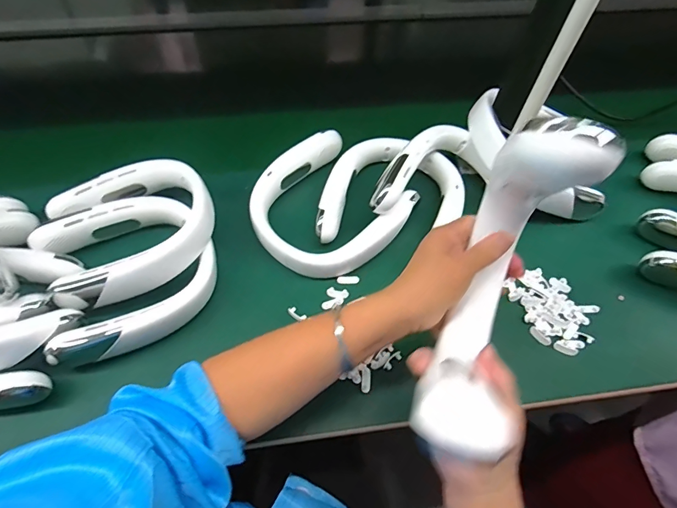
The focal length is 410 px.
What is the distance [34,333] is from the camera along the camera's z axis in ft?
1.437

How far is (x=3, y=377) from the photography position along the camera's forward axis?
430 mm

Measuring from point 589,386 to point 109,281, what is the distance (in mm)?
572

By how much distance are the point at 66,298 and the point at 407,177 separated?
0.435m

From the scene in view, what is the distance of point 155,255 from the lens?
1.553 feet

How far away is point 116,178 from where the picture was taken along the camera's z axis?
55.3cm

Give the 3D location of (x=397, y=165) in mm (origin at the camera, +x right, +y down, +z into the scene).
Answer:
(76, -115, 531)

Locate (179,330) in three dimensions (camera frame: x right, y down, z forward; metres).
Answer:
(-0.200, 0.096, 0.514)

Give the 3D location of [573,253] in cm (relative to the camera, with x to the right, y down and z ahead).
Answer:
(33.4, -0.1, 58.0)

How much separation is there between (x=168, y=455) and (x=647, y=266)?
607 mm

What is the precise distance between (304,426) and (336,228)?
0.818ft

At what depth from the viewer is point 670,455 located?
0.604 m

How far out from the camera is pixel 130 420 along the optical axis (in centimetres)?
28.3

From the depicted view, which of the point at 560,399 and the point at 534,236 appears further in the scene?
the point at 534,236

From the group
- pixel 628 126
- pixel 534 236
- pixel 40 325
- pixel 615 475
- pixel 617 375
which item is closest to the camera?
pixel 40 325

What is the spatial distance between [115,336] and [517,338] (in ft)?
1.545

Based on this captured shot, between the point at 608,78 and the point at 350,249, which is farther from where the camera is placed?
the point at 608,78

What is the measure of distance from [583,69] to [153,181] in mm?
1459

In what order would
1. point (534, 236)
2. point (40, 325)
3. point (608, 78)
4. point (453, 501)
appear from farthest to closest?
point (608, 78) > point (534, 236) > point (40, 325) > point (453, 501)

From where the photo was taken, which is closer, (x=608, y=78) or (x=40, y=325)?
(x=40, y=325)

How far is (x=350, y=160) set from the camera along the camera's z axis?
1.963 ft

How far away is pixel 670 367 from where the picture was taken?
0.495 m

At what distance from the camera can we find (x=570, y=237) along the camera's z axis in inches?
23.30
